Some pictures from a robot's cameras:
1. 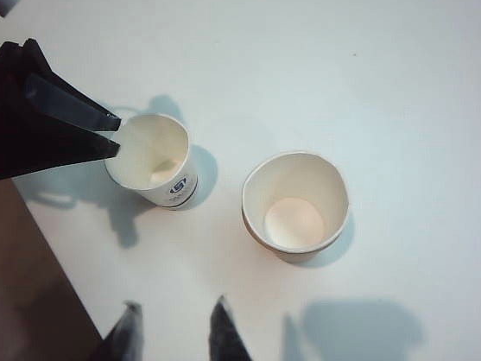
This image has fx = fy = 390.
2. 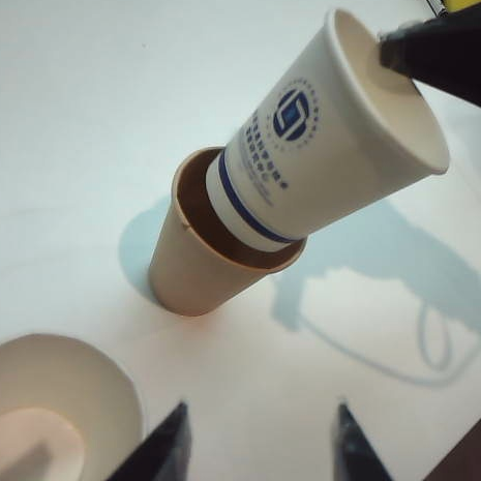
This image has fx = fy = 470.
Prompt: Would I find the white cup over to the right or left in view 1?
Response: left

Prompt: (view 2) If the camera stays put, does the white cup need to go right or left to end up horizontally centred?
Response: left

